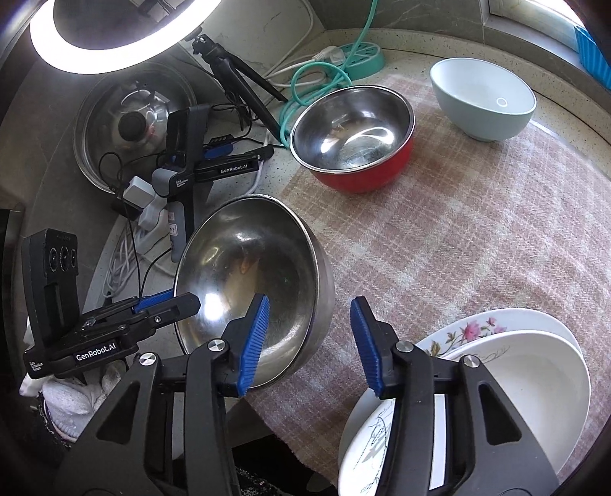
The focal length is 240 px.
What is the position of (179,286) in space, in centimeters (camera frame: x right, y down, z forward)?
(-11.5, 4.1, 19.0)

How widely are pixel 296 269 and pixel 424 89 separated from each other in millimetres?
271

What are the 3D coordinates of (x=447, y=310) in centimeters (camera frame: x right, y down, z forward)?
(10.4, 5.1, 14.7)

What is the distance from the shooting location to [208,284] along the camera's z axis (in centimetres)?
19.7

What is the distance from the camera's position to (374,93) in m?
0.184

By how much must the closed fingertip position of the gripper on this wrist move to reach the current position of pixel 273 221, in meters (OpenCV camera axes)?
(-0.026, -0.051, 0.044)

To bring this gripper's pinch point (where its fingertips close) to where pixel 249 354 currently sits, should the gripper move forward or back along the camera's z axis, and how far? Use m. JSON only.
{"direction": "back", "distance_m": 0.050}

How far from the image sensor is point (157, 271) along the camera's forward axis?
0.374 meters

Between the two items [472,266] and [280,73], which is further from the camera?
[280,73]

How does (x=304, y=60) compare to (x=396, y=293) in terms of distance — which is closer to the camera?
(x=396, y=293)

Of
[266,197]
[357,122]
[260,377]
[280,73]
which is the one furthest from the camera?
[280,73]

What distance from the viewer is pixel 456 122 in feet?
0.537

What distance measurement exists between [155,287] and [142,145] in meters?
0.299

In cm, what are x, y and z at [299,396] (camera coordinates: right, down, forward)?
(-0.6, 13.7, 17.5)

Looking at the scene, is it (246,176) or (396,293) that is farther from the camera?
(246,176)

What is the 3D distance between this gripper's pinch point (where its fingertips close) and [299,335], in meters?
0.049

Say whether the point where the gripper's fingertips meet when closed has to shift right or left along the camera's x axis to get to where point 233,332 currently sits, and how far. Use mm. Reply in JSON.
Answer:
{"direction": "left", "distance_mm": 31}

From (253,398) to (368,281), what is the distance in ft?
0.530

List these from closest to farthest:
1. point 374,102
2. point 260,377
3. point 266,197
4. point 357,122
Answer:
point 260,377 < point 266,197 < point 374,102 < point 357,122

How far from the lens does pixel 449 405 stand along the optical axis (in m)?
0.057

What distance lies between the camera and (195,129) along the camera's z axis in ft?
0.791

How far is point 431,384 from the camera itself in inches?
2.13

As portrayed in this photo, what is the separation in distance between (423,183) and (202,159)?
10.10 inches

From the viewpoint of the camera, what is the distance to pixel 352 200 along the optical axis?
0.218 meters

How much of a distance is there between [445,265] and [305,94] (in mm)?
369

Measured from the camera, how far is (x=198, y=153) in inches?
10.13

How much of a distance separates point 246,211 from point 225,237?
0.108 ft
